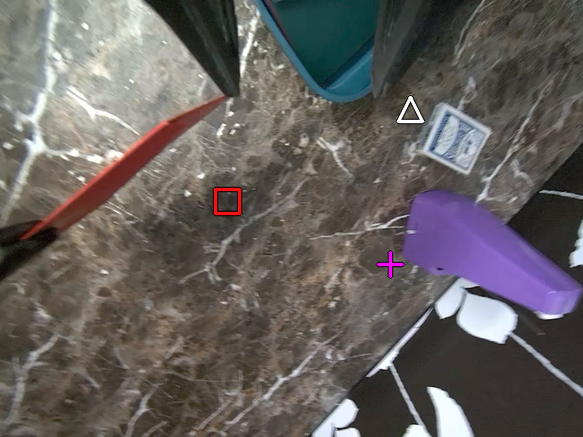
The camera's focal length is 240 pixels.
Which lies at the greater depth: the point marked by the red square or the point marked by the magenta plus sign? the point marked by the magenta plus sign
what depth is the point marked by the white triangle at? 13.0 in
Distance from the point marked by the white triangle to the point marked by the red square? 10.9 in
